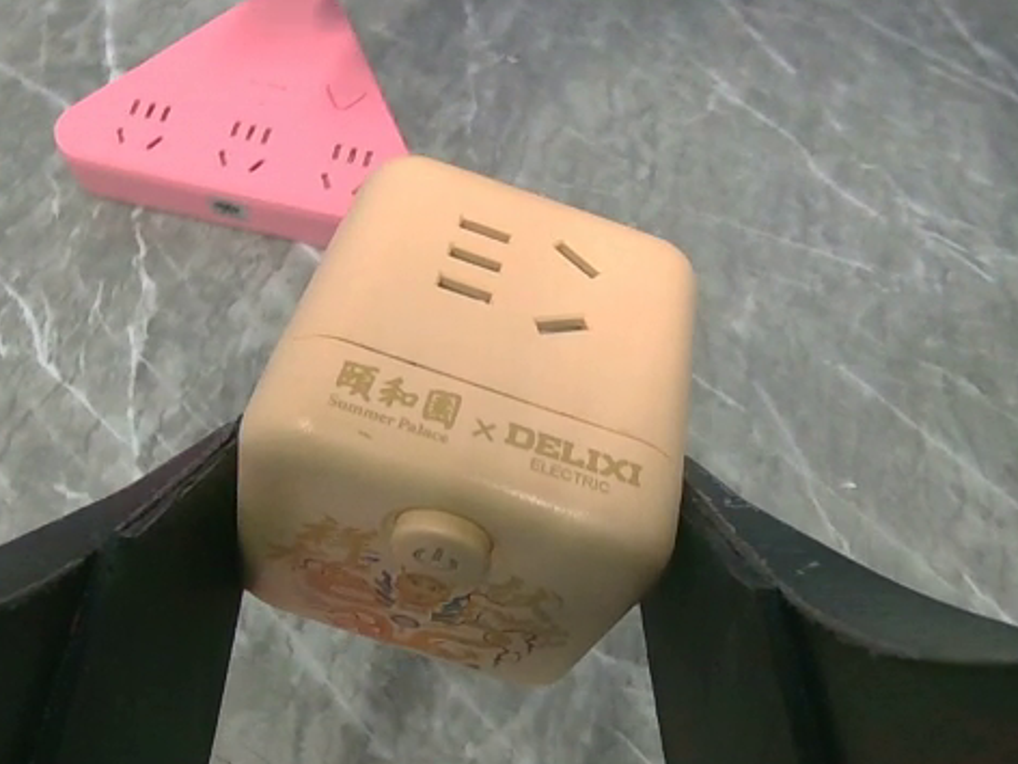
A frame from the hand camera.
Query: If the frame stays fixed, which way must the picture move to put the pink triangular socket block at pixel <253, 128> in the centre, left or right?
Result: right
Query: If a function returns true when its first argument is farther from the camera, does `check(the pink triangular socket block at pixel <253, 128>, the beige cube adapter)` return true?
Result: yes
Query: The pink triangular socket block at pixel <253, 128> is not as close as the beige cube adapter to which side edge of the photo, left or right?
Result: right
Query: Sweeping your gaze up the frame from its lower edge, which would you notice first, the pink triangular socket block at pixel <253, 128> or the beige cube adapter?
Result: the beige cube adapter
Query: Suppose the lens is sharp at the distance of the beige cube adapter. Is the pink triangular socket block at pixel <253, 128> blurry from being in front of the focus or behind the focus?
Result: behind the focus
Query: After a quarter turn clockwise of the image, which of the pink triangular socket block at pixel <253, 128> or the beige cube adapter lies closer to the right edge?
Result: the pink triangular socket block
